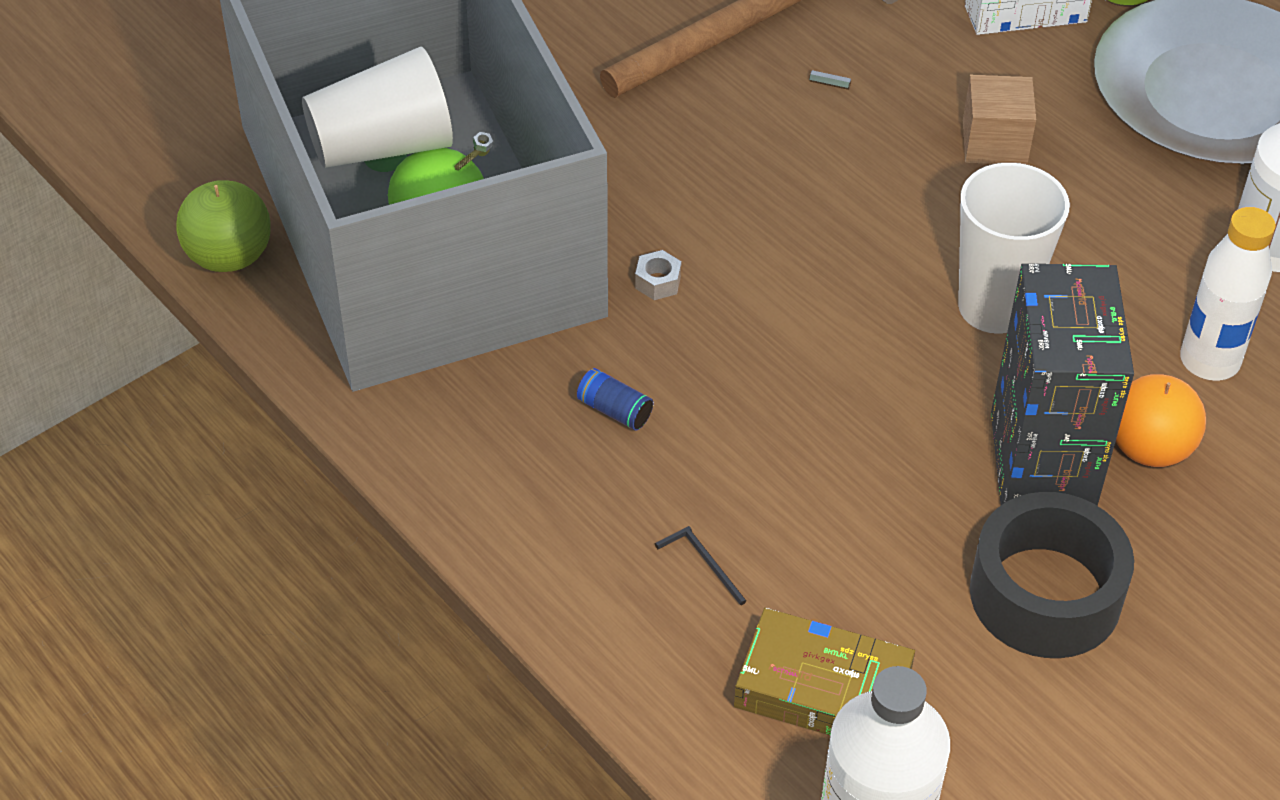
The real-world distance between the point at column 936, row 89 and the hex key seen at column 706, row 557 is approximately 0.52 m.
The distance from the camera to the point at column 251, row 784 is 2.24 m.
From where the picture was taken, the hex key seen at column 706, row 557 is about 1.52 m away.
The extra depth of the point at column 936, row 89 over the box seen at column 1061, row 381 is 0.40 m.
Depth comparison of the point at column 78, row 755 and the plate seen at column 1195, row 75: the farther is the point at column 78, row 755.
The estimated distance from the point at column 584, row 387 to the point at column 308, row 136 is 0.36 m.
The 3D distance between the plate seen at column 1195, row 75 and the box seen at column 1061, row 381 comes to 0.51 m.
